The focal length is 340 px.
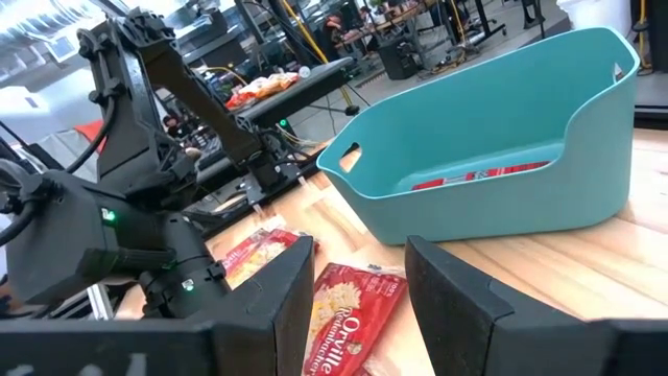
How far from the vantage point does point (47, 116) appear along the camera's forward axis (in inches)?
177.39

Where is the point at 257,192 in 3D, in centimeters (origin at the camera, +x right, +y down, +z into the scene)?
(-15.7, 0.9, 74.5)

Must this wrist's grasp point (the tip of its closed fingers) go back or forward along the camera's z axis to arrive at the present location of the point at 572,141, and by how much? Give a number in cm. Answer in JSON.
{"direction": "forward", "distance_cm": 12.6}

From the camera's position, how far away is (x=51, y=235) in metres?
0.214

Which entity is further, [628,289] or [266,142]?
[266,142]

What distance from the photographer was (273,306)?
62 mm

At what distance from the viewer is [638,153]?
13.27 inches

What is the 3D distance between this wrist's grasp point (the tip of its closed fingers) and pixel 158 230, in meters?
0.207

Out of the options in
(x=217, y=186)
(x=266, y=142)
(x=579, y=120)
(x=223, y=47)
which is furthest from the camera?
(x=223, y=47)

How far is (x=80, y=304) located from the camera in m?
0.684

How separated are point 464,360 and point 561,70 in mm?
376

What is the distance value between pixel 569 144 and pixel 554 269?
0.345 ft

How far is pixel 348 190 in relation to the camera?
35.5cm

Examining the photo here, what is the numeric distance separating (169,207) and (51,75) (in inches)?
223.17

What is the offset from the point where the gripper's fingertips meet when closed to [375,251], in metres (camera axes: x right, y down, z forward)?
(0.046, 0.058, 0.303)

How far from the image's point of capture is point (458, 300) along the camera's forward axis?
0.231ft

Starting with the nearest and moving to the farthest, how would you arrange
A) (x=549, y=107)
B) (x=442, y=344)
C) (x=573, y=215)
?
(x=442, y=344) → (x=573, y=215) → (x=549, y=107)

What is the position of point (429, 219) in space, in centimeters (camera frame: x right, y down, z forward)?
(9.8, 3.0, 33.0)

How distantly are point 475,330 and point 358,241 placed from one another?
38.4 centimetres

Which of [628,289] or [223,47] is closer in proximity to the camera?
[628,289]

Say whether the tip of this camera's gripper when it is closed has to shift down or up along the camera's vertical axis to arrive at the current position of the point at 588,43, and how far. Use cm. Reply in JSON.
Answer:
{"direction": "up", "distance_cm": 15.4}

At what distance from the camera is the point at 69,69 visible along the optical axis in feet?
14.735

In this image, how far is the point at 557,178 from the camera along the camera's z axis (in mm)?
257

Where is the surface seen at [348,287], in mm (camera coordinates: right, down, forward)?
(21, 108, 369)

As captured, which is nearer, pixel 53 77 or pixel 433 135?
pixel 433 135

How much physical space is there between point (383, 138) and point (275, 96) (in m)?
0.731

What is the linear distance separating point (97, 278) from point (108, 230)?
0.098ft
